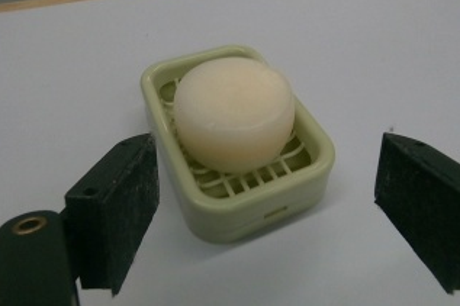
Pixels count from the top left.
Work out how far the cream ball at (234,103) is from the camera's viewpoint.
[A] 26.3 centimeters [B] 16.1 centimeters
B
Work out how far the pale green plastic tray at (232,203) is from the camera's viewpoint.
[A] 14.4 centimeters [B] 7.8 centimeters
A
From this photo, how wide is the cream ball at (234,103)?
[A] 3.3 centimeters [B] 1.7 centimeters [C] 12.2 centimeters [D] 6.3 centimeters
D
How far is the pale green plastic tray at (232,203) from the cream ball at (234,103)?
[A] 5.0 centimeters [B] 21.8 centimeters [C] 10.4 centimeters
A
